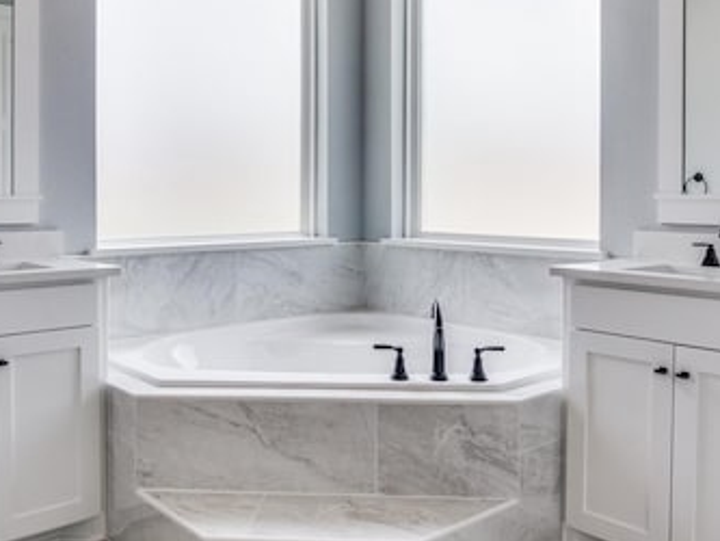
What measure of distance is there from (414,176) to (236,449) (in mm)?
1743

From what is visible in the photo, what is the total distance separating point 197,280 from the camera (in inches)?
125

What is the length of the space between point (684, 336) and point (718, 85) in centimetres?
92

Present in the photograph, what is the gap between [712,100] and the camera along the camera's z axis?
2.43 meters

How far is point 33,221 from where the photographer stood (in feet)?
8.96

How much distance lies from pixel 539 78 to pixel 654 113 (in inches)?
24.1

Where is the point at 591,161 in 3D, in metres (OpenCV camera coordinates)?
(0.90, -0.43, 2.91)

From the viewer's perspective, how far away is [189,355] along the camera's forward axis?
2891 mm

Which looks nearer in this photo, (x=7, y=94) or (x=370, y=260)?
(x=7, y=94)

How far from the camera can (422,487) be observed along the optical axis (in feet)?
7.29

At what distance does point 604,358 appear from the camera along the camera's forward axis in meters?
2.22

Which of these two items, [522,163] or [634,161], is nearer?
[634,161]

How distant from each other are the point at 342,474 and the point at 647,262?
1.20m

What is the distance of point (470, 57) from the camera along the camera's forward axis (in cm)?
334

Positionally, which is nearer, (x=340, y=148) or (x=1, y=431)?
(x=1, y=431)

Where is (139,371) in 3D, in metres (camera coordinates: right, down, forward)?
(-0.70, 0.31, 2.47)

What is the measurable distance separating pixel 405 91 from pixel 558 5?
0.87 meters

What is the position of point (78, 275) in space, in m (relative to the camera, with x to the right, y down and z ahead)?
(-0.85, 0.01, 2.34)

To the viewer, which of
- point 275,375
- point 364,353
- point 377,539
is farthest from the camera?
point 364,353

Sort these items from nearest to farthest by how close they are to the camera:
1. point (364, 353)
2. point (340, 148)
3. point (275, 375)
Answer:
point (275, 375), point (364, 353), point (340, 148)

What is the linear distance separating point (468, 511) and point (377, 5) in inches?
95.1

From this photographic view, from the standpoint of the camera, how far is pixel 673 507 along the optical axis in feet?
6.82

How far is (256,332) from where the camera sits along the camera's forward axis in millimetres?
3192
